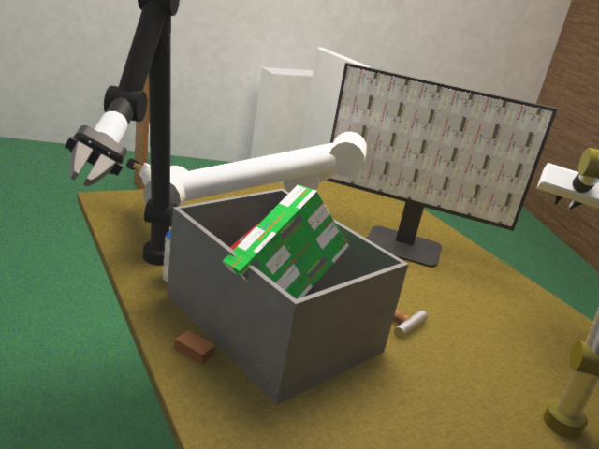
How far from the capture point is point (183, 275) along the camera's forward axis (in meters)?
1.19

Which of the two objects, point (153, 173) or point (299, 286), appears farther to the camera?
point (153, 173)

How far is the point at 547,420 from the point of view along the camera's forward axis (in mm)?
1075

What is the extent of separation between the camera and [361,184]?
5.438 ft

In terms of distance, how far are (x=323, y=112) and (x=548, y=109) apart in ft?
4.31

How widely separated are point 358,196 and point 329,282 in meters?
0.77

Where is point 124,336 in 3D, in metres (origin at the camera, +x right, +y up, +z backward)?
(-0.789, -0.503, -2.517)

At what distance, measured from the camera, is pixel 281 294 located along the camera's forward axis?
94.6 centimetres

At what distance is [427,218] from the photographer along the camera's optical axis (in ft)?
6.32

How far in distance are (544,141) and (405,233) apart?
0.46 m

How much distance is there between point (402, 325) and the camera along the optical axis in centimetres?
126.1

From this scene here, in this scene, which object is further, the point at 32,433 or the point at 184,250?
the point at 32,433

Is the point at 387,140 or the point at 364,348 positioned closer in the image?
the point at 364,348

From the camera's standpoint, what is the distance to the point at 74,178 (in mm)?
864

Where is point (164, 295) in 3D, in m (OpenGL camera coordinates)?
(-0.306, -0.160, -1.267)

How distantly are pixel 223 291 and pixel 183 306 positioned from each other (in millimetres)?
175

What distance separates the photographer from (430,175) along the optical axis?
158.2cm
